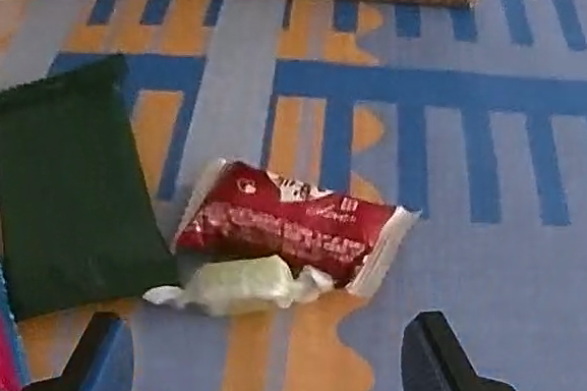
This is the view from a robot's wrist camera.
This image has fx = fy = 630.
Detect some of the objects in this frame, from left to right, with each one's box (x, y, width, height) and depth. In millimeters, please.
- white wrapped candy: [143, 256, 191, 61]; 156 mm
- red snack packet: [175, 160, 242, 137]; 168 mm

